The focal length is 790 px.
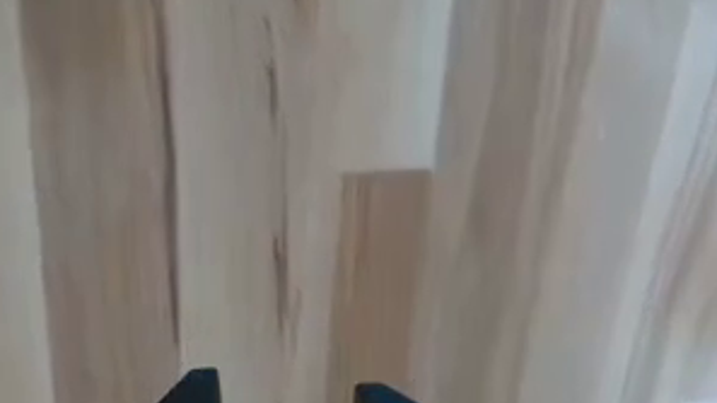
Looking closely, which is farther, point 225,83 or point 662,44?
point 662,44

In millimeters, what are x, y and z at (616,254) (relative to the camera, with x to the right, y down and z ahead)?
(97, 21, 319)

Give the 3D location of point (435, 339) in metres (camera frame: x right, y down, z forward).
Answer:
(0.028, 0.053, 0.303)

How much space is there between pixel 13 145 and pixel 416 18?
0.13 m

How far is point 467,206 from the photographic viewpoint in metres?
0.29

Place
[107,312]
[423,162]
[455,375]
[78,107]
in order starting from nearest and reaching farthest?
[78,107] → [107,312] → [423,162] → [455,375]

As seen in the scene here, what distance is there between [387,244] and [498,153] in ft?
0.16

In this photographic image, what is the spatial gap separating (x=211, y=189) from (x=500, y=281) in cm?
11.8

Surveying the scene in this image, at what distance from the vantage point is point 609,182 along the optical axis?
12.03 inches

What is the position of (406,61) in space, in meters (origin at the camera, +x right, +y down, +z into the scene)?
(0.014, -0.044, 0.262)

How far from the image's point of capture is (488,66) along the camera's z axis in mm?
273

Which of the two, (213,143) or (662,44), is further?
(662,44)

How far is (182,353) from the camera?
268 millimetres

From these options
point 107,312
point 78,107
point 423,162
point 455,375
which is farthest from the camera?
point 455,375

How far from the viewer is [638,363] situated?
1.128ft

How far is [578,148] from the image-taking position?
0.30 meters

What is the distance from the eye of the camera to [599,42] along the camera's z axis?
28.4 cm

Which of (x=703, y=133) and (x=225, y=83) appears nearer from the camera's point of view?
(x=225, y=83)

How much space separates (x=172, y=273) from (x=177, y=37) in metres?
0.08

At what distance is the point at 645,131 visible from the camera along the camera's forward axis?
0.30 meters

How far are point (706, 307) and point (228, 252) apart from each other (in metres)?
0.20

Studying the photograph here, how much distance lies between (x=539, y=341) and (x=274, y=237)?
122mm

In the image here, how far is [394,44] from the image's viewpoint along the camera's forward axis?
0.26 metres
